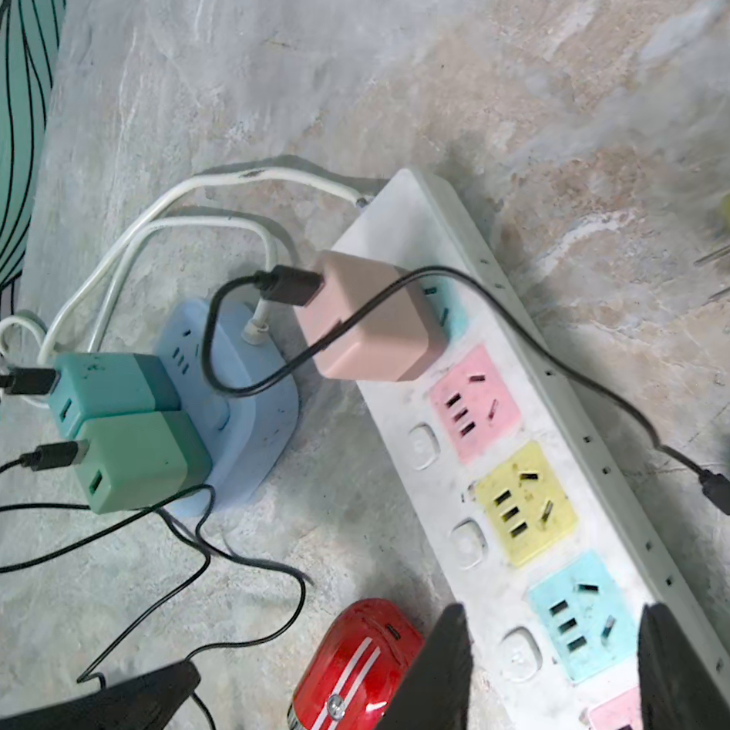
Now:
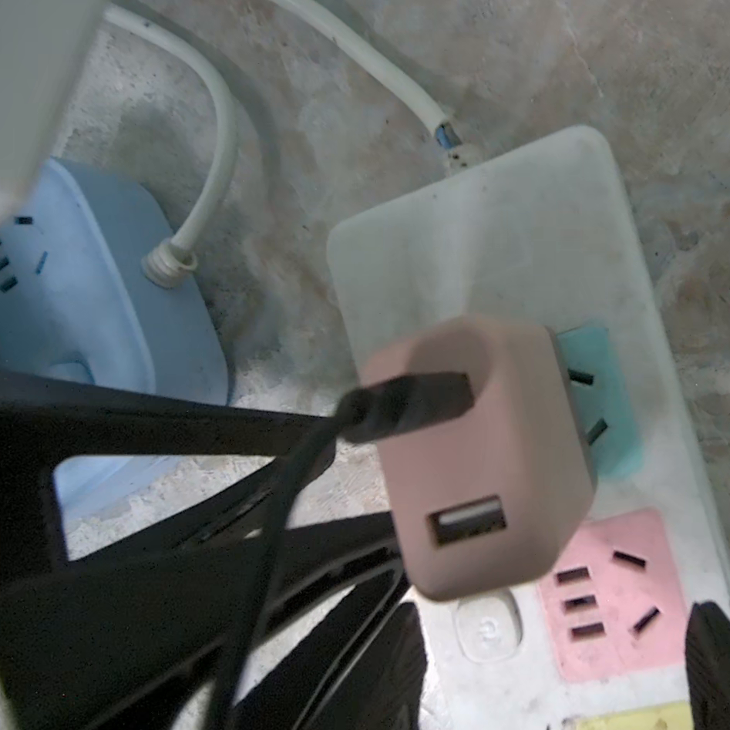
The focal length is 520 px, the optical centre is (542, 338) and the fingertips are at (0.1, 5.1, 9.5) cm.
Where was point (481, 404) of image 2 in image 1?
[327, 284]
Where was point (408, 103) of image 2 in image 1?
[341, 196]
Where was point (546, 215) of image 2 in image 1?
[398, 215]
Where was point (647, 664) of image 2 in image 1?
[499, 434]
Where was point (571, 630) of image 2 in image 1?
[460, 432]
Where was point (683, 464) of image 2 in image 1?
[488, 313]
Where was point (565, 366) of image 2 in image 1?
[417, 284]
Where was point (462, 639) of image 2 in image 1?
[409, 459]
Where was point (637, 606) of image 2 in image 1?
[486, 402]
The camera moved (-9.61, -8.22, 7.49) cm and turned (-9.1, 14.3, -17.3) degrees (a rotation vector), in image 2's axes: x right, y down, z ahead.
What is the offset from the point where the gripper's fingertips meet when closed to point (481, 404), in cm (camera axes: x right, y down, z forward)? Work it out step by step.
In image 1: (327, 284)
Lens distortion: small
Corrected for the turn = (327, 284) rotated by (9.1, -14.3, 17.3) degrees = (188, 87)
Disparity in y = 87 - 404 = -317 px
Pixels from centre = 87 - 338 = -251 px
Depth = (focal length × move down - pixels from centre × move ahead) / disparity = (520 × (-8.22) - (-251) × 7.49) / (-317) = (-4274.4 - (-1879.99)) / (-317) = -2394.41 / (-317) = 7.6 cm
Right of the camera = (x - centre x) × depth / focal length = (481 - 542) × 7.6 / 520 = -0.9 cm
Down from the camera = (y - centre y) × depth / focal length = (404 - 338) × 7.6 / 520 = 1.0 cm
Offset = (right, down, depth) - fingertips = (-0.9, 1.0, 7.6) - (0.1, 5.1, 9.5) = (-1.0, -4.1, -1.9) cm
Would the fingertips close on that exact spot? no
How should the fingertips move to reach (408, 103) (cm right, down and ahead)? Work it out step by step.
In image 1: (341, 196)
Lens distortion: small
Corrected for the turn = (341, 196) rotated by (9.1, -14.3, 17.3) degrees = (232, -13)
Disparity in x = 232 - 408 = -176 px
Pixels from centre = 232 - 542 = -310 px
Depth = (focal length × move right - pixels from centre × move ahead) / disparity = (520 × (-9.61) - (-310) × 7.49) / (-176) = (-4997.2 - (-2321.9)) / (-176) = -2675.3 / (-176) = 15.2 cm
Right of the camera ≈ -3.9 cm
Down from the camera ≈ -6.4 cm
Offset = (right, down, depth) - fingertips = (-3.9, -6.4, 15.2) - (0.1, 5.1, 9.5) = (-4.0, -11.5, 5.7) cm
Would the fingertips close on that exact spot? no
